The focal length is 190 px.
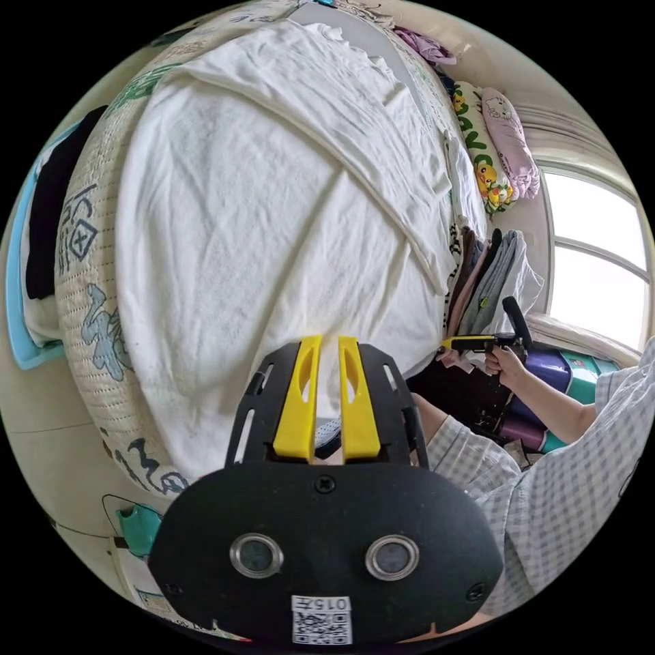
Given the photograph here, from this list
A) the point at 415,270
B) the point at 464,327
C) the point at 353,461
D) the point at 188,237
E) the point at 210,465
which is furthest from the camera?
the point at 464,327

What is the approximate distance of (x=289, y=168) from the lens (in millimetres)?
107

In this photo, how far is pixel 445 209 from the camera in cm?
31.1

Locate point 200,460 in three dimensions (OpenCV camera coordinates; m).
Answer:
(-0.100, 0.097, 0.110)

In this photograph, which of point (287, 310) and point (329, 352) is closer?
point (287, 310)

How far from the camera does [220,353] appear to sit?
0.358ft

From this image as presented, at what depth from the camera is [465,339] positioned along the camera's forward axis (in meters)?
0.31

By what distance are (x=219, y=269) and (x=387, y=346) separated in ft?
0.63

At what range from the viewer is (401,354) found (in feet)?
0.84

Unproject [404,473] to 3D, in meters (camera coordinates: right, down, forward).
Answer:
(0.023, 0.042, 0.047)

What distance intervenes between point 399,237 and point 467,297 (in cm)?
28.4

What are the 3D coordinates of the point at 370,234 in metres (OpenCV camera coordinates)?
(0.038, -0.095, 0.166)

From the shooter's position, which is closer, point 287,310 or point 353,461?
point 353,461

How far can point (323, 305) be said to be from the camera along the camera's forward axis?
14.8cm

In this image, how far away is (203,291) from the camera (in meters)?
0.10

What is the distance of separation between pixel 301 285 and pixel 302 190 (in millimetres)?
73

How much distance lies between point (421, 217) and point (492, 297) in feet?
0.84

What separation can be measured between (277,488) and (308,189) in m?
0.17

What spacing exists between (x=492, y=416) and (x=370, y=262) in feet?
3.60

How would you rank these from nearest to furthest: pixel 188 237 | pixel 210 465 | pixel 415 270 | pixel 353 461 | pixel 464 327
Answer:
pixel 353 461 → pixel 188 237 → pixel 210 465 → pixel 415 270 → pixel 464 327

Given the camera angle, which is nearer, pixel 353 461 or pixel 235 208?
pixel 353 461

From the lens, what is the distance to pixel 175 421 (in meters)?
0.10

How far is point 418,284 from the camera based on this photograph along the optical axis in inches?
9.71
